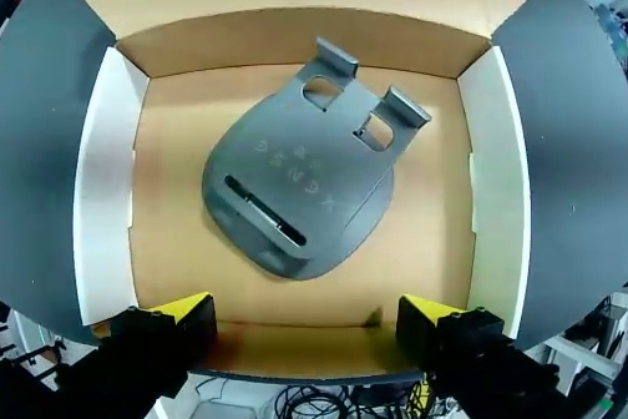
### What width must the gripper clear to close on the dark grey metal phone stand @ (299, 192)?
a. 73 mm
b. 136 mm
a.

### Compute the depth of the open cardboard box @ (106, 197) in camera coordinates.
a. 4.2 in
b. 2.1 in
a.

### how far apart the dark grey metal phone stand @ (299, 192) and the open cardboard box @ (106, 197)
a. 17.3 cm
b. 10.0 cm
b.

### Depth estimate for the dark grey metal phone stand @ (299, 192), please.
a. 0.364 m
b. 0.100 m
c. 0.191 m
b.

